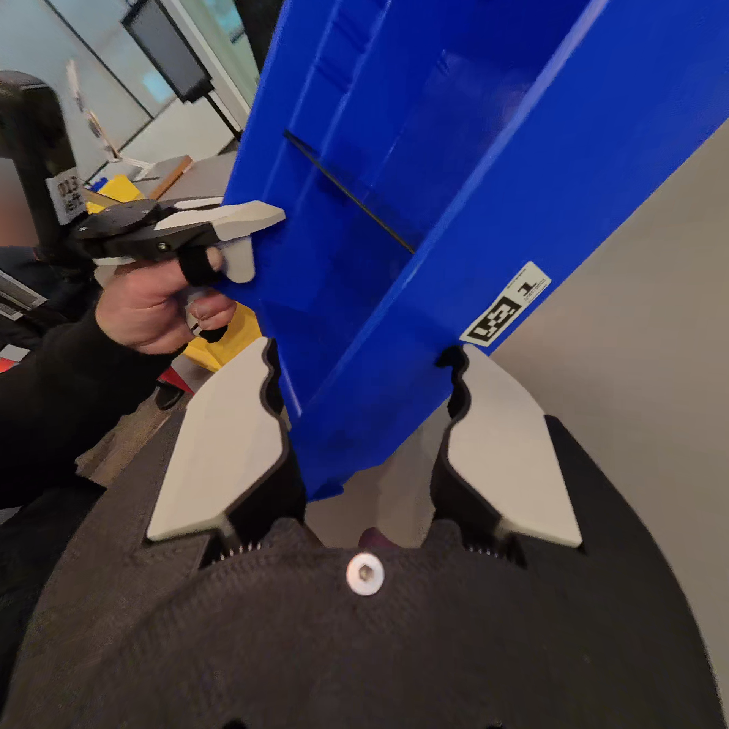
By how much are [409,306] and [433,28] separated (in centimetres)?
22.8

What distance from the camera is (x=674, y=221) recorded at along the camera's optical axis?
0.879 ft

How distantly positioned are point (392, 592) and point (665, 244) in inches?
14.17

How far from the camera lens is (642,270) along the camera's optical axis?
0.852 ft

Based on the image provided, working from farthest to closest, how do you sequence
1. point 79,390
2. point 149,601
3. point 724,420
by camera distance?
point 79,390, point 724,420, point 149,601

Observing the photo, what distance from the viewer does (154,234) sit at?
8.42 inches

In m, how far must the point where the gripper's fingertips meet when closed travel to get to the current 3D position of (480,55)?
0.205

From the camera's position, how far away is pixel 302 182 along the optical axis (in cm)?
24.1

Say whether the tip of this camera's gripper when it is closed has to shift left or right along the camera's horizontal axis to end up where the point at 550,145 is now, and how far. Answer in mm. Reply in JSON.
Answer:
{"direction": "right", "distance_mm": 51}

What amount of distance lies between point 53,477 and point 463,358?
0.466m

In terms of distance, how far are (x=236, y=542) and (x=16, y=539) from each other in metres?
0.322

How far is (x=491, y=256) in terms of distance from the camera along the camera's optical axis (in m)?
0.104

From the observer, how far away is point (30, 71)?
3.238 m

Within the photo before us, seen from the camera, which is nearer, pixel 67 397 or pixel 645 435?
pixel 645 435

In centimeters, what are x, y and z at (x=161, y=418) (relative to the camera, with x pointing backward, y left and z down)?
(-179.4, 119.3, 32.0)

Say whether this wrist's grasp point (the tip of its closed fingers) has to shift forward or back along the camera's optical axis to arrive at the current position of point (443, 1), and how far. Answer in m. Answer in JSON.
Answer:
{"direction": "forward", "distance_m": 0.053}

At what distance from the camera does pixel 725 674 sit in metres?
0.147

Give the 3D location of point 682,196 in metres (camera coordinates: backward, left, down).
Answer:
(-0.277, -0.288, -0.152)

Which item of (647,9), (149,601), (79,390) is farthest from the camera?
(79,390)

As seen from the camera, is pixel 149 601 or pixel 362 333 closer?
pixel 149 601

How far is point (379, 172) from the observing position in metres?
0.248

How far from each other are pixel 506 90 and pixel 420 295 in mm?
168

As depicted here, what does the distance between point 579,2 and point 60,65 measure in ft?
18.394

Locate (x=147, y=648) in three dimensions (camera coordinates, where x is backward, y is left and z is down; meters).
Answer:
(-0.041, 0.029, 0.038)

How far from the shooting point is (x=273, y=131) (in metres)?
0.214

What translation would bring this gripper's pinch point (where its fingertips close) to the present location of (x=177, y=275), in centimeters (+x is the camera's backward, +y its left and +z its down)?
(-9.2, 14.4, -5.9)
